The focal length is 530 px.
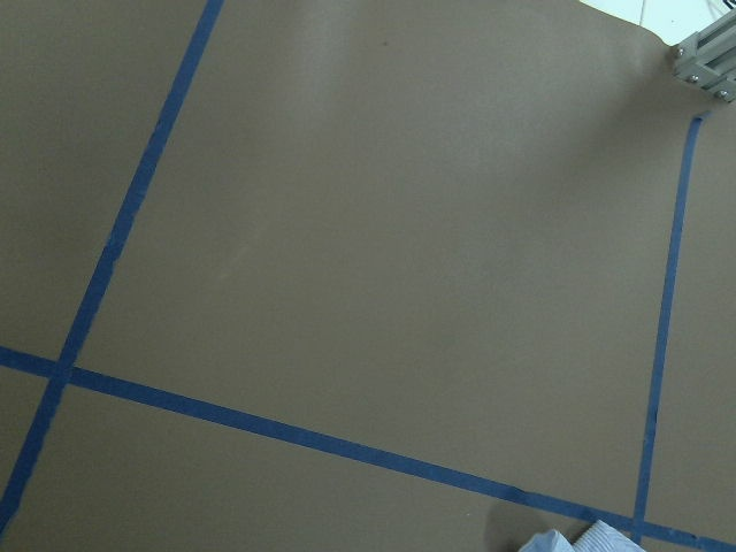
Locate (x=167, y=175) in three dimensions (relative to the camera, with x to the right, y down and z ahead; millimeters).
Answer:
(-126, -65, 335)

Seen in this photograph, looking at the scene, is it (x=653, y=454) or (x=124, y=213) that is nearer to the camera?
(x=124, y=213)

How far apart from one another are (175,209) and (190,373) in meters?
0.101

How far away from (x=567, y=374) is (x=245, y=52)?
12.56 inches

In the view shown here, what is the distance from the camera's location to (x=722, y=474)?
410 millimetres

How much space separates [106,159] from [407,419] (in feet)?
0.819

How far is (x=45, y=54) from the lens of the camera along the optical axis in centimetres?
32.6

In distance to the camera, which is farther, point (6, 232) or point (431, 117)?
point (431, 117)

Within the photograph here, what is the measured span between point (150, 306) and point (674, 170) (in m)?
0.423

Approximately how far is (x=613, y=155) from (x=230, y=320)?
1.072 feet

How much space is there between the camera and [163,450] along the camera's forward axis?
0.310 m

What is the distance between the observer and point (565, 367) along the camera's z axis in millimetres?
388

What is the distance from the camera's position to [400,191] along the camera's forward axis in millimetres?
377

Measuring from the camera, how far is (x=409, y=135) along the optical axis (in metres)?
0.386

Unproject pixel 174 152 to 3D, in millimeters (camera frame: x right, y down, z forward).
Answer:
(-123, -80, 338)

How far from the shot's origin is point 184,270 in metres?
0.329

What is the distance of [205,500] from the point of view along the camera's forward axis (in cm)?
31.1

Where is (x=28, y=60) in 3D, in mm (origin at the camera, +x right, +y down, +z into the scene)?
(-206, -133, 322)

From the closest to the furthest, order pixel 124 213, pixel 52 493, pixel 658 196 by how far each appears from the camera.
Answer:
pixel 52 493, pixel 124 213, pixel 658 196

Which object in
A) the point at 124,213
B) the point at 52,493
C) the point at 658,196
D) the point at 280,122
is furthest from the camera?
the point at 658,196

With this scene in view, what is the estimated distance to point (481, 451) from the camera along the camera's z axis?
14.20 inches

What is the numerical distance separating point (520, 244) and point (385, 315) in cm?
11.8
